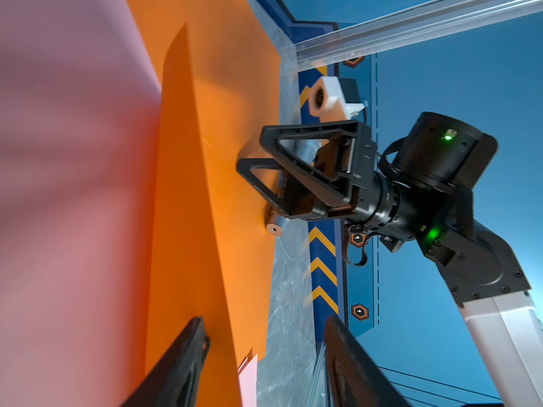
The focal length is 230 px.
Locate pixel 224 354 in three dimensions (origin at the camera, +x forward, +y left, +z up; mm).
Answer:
(97, 20, -60)

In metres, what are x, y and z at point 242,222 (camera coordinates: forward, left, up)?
(0.259, 0.034, -0.020)

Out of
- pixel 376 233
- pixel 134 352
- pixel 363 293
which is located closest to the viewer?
pixel 134 352

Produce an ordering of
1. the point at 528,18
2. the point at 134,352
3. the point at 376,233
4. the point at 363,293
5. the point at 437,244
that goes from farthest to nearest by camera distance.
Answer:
the point at 363,293
the point at 528,18
the point at 376,233
the point at 437,244
the point at 134,352

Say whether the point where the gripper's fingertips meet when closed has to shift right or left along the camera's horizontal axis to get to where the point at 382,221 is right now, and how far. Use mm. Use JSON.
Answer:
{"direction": "right", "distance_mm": 116}

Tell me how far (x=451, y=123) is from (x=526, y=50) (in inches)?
14.21

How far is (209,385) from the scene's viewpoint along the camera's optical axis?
0.324 feet

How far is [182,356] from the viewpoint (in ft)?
0.235

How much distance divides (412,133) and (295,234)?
264 mm

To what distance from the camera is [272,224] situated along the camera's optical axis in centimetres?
30.6

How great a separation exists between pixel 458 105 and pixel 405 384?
2.126 feet

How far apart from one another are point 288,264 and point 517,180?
45.5cm

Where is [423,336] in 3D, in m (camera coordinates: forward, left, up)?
(0.570, -0.370, -0.304)

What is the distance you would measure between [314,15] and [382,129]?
251 millimetres

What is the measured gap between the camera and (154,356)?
135 millimetres

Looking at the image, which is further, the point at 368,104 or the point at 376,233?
the point at 368,104

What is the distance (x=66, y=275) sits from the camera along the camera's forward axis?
10.9 cm

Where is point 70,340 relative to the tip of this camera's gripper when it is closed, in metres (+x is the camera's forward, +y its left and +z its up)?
(0.015, 0.097, -0.014)

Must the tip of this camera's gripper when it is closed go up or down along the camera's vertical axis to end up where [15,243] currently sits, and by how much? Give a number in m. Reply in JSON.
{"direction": "up", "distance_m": 0.034}

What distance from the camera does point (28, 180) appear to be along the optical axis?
0.316 ft

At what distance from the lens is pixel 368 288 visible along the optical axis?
59.6cm

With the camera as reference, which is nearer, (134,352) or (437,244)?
(134,352)

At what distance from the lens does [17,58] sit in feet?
0.302

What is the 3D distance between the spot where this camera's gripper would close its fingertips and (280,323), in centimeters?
30.3

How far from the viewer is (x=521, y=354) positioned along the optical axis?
220mm

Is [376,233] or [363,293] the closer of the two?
[376,233]

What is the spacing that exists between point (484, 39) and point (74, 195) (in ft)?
2.039
